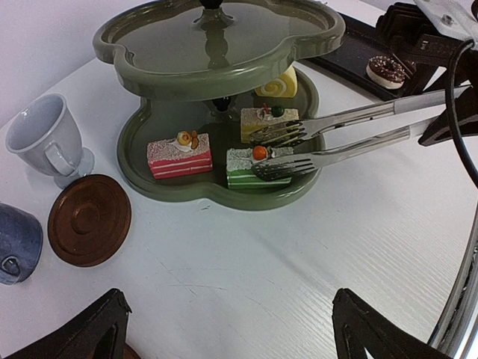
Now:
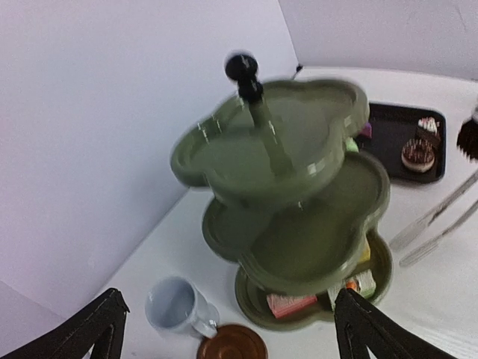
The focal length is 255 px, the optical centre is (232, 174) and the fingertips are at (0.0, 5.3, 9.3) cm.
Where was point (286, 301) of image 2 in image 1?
[169, 154]
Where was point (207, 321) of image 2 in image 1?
[64, 153]
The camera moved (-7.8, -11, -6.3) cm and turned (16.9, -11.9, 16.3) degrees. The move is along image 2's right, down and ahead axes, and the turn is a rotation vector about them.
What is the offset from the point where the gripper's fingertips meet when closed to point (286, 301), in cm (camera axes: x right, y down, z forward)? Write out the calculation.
Same point in image 1: (169, 154)
Lens distortion: too large to triangulate
Depth by eye ≈ 31.7 cm
Right of the camera ≈ 7.5 cm
Down from the camera ≈ 17.5 cm
From the fingertips = (right, down, depth) - fingertips = (7.5, 17.5, 31.7) - (0.0, 5.3, 9.3) = (7.5, 12.2, 22.4) cm
Between the fingers? no
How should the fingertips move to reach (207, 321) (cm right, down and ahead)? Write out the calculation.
Same point in image 1: (64, 153)
Lens distortion: too large to triangulate
Depth by eye ≈ 30.5 cm
Right of the camera ≈ -3.4 cm
Down from the camera ≈ 19.9 cm
From the fingertips = (right, down, depth) - fingertips = (-3.4, 19.9, 30.5) - (0.0, 5.3, 9.3) = (-3.4, 14.6, 21.2) cm
Between the fingers? no
